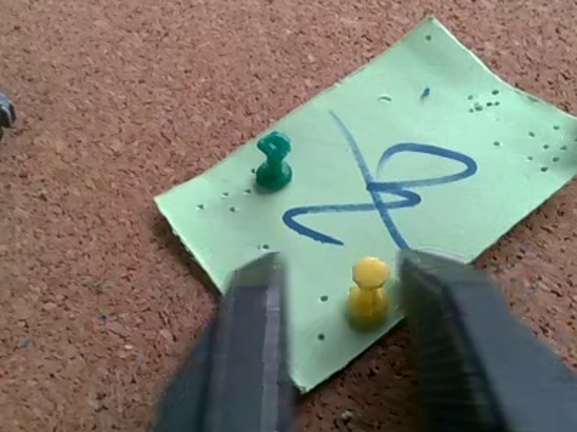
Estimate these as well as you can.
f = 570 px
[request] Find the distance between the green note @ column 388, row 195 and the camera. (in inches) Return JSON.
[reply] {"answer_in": 5}
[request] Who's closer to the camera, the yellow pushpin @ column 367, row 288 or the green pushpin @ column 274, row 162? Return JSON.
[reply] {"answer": "yellow pushpin"}
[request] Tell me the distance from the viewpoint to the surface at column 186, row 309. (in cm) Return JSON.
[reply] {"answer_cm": 11}
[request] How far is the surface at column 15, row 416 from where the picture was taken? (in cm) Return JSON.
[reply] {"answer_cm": 10}
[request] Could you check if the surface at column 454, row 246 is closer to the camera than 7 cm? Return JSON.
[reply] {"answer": false}
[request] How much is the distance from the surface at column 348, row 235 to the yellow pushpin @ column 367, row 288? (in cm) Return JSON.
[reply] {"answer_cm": 2}
